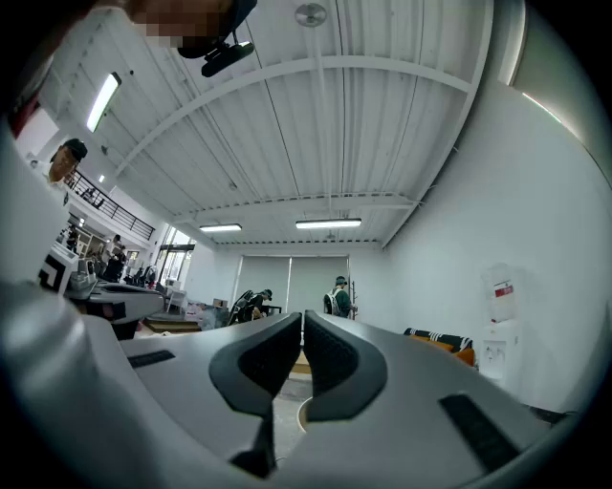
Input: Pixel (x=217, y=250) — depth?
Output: 16.1 ft or so.
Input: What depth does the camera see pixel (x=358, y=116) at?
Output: The depth is 4.0 ft.
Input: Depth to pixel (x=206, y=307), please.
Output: About 11.6 ft from the camera.
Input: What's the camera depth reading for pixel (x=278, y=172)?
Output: The depth is 6.6 ft.
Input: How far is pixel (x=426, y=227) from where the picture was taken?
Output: 6.5 ft.
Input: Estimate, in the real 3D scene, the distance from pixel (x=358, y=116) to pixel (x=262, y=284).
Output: Best guess: 14.9 ft.
